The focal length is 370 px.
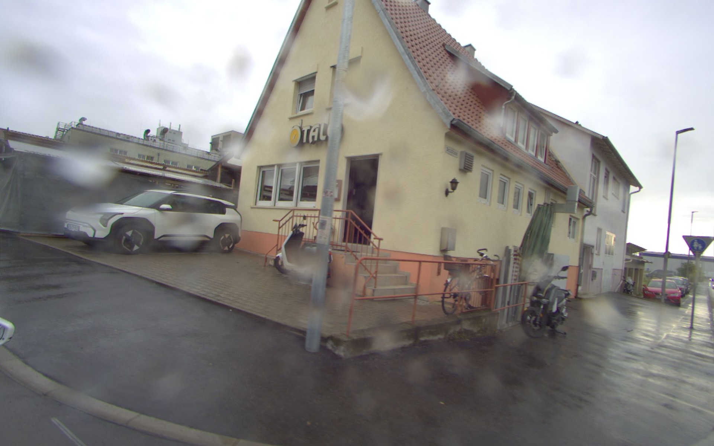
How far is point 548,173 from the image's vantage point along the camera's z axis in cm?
1194

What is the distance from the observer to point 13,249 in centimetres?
785

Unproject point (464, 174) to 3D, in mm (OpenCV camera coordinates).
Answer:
(2349, -1245, 8152)

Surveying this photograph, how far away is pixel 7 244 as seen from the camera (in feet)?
29.2

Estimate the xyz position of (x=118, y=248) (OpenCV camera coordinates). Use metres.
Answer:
(-5.33, 0.34, 8.16)

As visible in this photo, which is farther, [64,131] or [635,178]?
[64,131]

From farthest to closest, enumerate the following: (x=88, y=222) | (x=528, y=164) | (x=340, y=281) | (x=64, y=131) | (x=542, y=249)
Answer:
(x=64, y=131) > (x=528, y=164) > (x=542, y=249) > (x=88, y=222) > (x=340, y=281)

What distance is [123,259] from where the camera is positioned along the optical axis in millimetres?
7847

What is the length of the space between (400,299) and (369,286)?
2.50ft

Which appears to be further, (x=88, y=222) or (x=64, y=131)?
(x=64, y=131)

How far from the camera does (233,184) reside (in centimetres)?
1358

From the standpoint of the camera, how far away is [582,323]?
9461mm

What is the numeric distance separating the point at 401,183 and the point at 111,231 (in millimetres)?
6477

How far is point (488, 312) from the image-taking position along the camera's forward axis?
6652mm

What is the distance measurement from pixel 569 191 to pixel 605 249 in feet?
30.5

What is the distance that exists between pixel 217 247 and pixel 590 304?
14311 mm

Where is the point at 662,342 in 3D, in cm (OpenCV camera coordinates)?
(698, 243, 844)

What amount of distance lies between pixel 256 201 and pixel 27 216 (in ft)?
19.5

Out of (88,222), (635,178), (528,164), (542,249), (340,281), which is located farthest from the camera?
(635,178)

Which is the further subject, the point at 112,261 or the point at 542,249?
the point at 542,249

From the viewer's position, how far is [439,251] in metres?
7.57

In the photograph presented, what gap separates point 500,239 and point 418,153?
3586mm

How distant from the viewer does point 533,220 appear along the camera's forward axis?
11428mm
